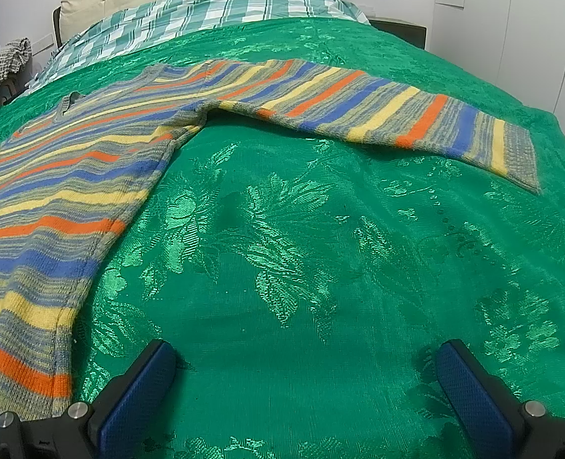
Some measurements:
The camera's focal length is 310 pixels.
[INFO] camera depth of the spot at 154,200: 15.0 cm.
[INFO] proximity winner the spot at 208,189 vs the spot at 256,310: The spot at 256,310.
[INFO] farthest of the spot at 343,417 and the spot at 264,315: The spot at 264,315.
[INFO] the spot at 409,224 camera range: 12.3 cm.
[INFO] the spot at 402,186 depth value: 14.1 cm.
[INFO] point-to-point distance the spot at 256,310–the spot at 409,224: 7.4 cm.
